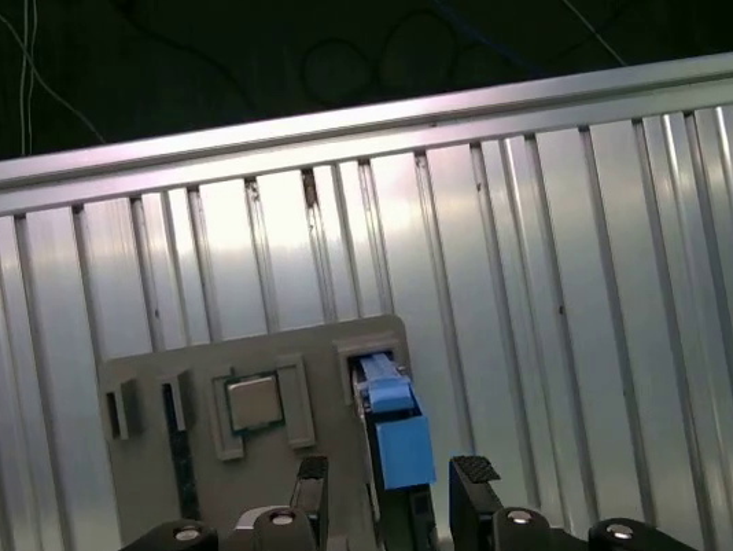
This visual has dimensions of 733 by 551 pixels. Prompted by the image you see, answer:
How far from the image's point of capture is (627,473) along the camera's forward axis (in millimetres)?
386

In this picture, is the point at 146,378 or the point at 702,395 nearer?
the point at 146,378

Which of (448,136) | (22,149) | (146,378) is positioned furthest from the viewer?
(22,149)

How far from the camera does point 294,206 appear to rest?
378 millimetres

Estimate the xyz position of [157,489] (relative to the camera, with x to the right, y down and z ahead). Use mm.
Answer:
(-140, 143, 360)

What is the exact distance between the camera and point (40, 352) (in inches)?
14.52

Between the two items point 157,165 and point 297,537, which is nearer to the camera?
point 297,537

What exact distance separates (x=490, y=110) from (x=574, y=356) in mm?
184

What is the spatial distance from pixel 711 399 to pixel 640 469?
7.2cm

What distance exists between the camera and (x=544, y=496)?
38.3 centimetres

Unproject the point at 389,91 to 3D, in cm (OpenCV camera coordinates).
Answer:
(5.1, -41.8, 123.3)

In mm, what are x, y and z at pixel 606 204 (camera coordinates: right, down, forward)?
(171, -51, 390)

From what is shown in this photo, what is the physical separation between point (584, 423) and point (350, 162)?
24.6 cm

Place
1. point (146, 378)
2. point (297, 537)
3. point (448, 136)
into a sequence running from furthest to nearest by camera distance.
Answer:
point (448, 136), point (146, 378), point (297, 537)

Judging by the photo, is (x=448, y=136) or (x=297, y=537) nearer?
(x=297, y=537)

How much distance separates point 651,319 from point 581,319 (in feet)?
0.169

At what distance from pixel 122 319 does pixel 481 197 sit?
0.265 meters

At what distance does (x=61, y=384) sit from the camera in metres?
0.366

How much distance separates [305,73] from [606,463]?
3.504ft

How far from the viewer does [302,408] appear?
0.358 metres

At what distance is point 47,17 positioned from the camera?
47.09 inches

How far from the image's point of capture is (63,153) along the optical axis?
1.205 feet

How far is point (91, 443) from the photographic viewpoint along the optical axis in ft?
1.201
